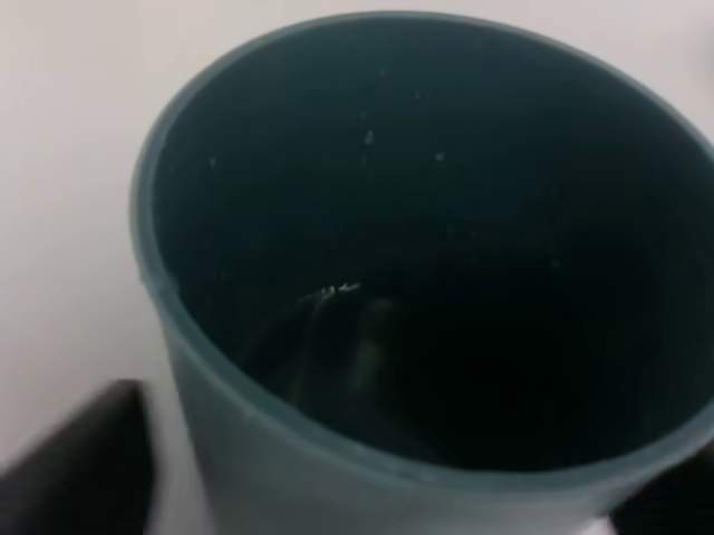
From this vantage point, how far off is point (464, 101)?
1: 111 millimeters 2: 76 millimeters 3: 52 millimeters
1: 111 millimeters
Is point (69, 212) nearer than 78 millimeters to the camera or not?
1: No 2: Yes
1: No
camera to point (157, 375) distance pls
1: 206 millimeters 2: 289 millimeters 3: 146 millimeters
3: 146 millimeters
